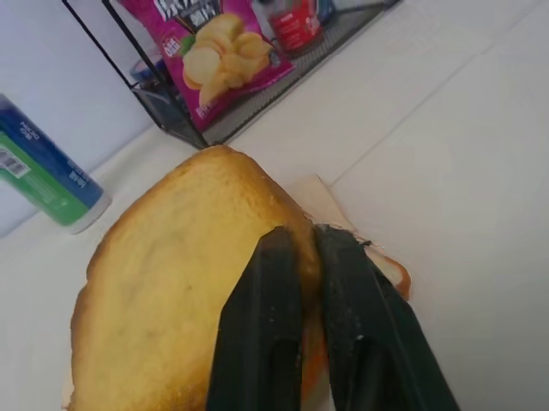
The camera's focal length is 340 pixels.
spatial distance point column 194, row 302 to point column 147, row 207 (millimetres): 80
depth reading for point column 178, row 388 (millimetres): 93
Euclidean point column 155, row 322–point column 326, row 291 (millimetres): 66
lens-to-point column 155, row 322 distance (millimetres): 112
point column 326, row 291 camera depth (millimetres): 76
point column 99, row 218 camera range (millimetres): 358
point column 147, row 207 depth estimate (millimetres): 169
